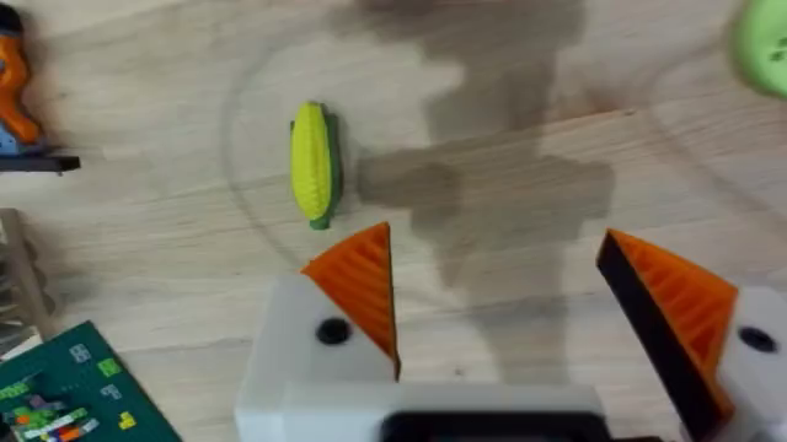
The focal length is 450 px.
**Question:** When you look at this picture and think about how far things are from the camera, which would you say is nearer, the green circuit board at (74,393) or the yellow-green vegetable at (312,162)?
**Answer:** The yellow-green vegetable.

**Question:** How wide must the gripper open to fit around the yellow-green vegetable at (312,162) (centimeters)?
**Answer:** Approximately 3.8 centimeters.

**Question:** Let me check the distance from the green circuit board at (74,393) to the yellow-green vegetable at (312,162). I need it in centimeters.
**Answer:** Approximately 35.2 centimeters.

**Question:** wondering how long the yellow-green vegetable at (312,162) is
I need it in centimeters.
**Answer:** Approximately 9.3 centimeters.

